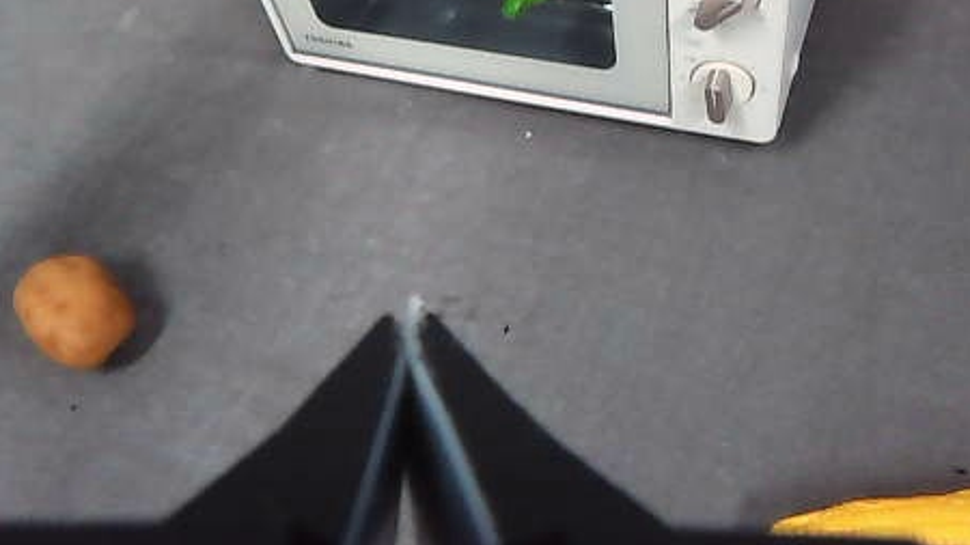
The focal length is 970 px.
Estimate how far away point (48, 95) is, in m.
0.82
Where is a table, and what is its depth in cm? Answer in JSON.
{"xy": [246, 197], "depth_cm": 70.4}
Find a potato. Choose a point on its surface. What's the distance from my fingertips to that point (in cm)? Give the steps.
Where the fingertips would meet: at (419, 382), depth ≈ 12.3 cm
Potato: at (74, 311), depth ≈ 60.8 cm
Forward = object depth − fingertip depth = 60.8 − 12.3 = 48.5 cm
Right of the fingertips ≈ -21.2 cm
Down from the fingertips ≈ 7.1 cm
Total distance = √(forward² + right² + down²) = √(48.5² + (-21.2)² + 7.1²) = 53.4 cm
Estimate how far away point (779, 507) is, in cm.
50.2
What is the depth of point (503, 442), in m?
0.09
